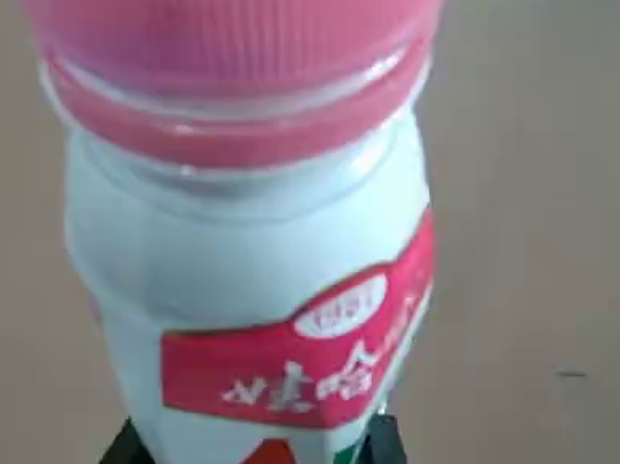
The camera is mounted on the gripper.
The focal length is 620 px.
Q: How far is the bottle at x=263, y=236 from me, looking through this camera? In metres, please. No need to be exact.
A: The bottle at x=263, y=236 sits about 0.07 m away.
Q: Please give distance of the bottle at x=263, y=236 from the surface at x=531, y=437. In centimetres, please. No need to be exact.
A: It's about 19 cm.
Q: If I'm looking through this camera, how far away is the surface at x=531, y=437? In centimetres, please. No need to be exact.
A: Looks like 22 cm.
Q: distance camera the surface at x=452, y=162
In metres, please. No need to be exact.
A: About 0.29 m from the camera.
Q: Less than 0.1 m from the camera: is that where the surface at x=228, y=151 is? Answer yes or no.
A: yes
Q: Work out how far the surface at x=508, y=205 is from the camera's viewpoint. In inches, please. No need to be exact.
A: It's 11 in away.
